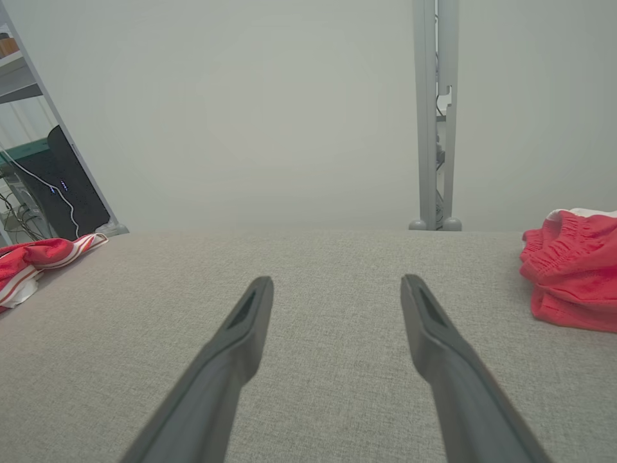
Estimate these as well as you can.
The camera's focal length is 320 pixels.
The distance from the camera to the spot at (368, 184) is 677 millimeters.
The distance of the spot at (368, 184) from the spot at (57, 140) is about 1516 millimeters.
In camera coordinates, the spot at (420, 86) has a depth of 550 millimeters.
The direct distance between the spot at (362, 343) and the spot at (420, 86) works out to 489 millimeters.
